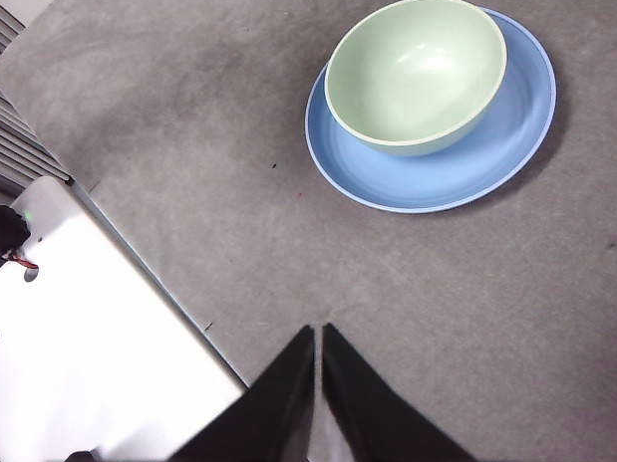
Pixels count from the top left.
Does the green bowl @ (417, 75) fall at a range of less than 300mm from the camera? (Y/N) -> N
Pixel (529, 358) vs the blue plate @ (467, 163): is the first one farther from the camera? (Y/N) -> N
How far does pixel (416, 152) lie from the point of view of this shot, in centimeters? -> about 33.9cm
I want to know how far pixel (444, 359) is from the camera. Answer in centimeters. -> about 31.6cm
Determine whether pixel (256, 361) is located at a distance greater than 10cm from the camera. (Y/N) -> Y
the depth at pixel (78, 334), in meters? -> about 0.428m
